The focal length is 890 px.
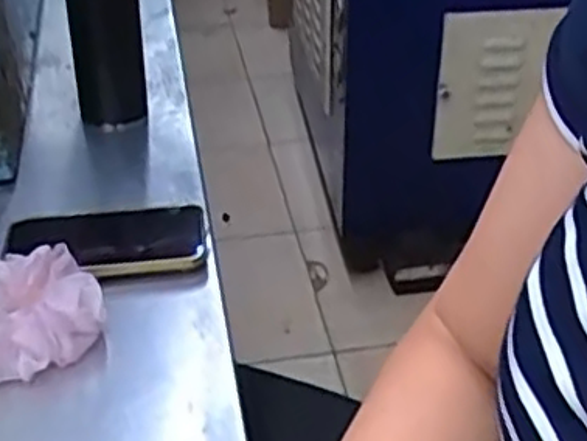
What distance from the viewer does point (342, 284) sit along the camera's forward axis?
6.415ft

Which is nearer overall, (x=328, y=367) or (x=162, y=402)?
(x=162, y=402)

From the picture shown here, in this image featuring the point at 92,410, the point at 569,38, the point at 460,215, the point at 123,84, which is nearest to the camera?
the point at 569,38

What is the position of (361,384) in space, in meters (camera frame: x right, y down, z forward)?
(0.133, 0.321, 1.764)

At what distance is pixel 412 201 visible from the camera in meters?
1.982

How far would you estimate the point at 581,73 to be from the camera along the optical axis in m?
0.316

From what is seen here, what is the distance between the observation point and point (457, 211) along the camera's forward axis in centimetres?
204.4

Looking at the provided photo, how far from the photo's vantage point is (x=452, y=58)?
1.703 meters

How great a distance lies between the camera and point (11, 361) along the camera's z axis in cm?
62.3

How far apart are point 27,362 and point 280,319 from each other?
122.4cm

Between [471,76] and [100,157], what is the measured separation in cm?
102.1

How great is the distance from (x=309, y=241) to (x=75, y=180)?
3.998ft

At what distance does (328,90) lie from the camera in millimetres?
1913

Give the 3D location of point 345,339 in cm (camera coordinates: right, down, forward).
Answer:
(10.6, 24.1, 182.4)

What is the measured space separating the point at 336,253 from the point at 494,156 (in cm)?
41.7

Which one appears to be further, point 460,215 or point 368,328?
point 460,215

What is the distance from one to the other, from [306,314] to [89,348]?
121.8 centimetres

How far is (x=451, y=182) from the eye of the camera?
1995 mm

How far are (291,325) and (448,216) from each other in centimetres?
46.6

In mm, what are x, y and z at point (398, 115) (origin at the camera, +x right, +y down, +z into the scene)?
(224, -224, 1882)

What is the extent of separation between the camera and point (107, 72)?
40.32 inches

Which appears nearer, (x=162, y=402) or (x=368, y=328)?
(x=162, y=402)

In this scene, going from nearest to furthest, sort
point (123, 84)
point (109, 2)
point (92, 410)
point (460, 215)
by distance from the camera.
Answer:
point (92, 410) < point (109, 2) < point (123, 84) < point (460, 215)
